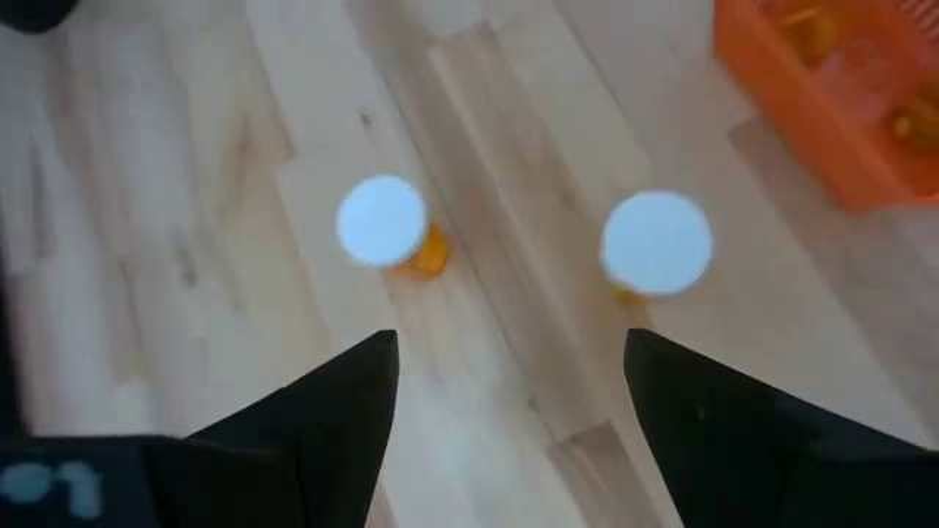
Horizontally in the photo, is the path from the orange basket at column 797, row 85 to the white cap at column 656, row 250 to the right or to the left? left
To get to the orange basket at column 797, row 85, does the white cap at column 656, row 250 need to travel up or down in the frame? up
Can you tell me whether moving the gripper 8 cm forward would leave its fingertips short of the orange basket at column 797, row 85? yes
Along the gripper's pointing axis, does a displacement of 6 cm bring the fingertips beyond the plane level with the white cap at column 656, row 250? no
